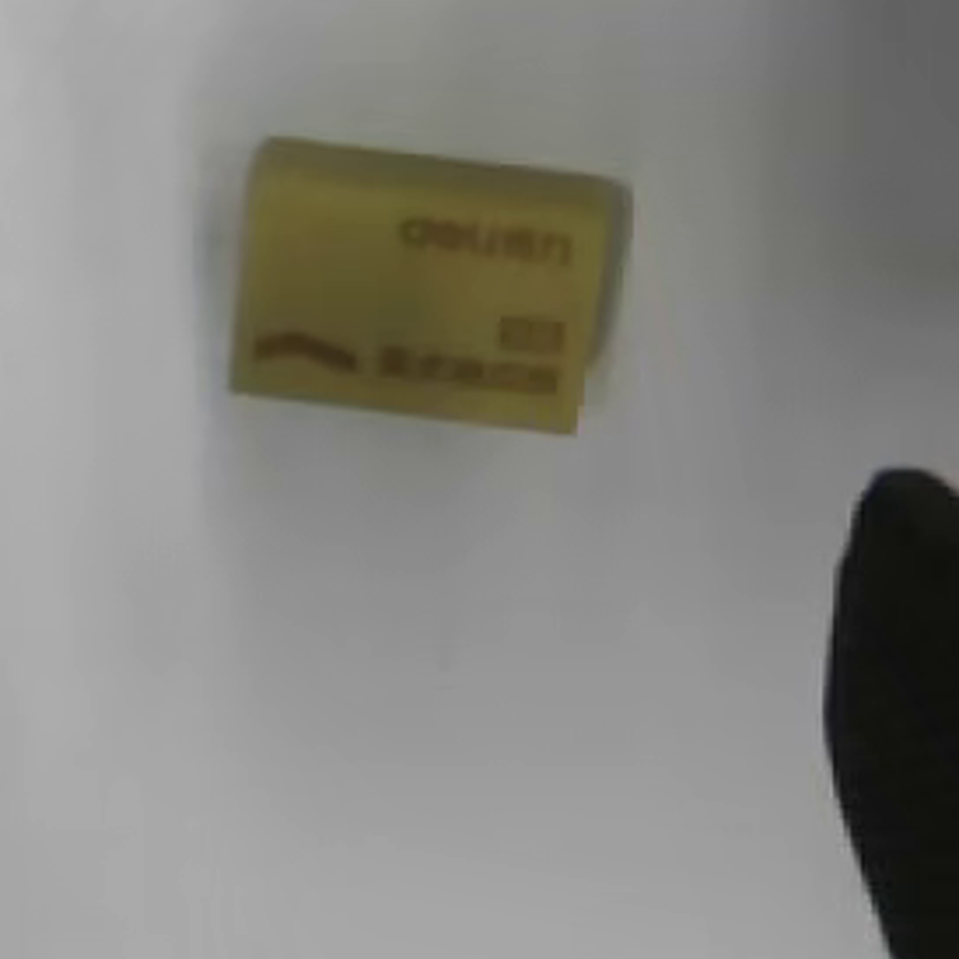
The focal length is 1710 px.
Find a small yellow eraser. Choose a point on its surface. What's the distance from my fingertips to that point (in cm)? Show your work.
Where the fingertips would meet: at (407, 618), depth ≈ 12.1 cm
Small yellow eraser: at (411, 285), depth ≈ 14.9 cm
Ahead = object depth − fingertip depth = 14.9 − 12.1 = 2.8 cm
Right of the fingertips ≈ 0.0 cm
Down from the fingertips ≈ -2.3 cm
Total distance = √(ahead² + right² + down²) = √(2.8² + 0.0² + (-2.3)²) = 3.6 cm
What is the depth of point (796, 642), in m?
0.167
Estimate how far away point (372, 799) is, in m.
0.177
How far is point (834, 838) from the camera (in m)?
0.175
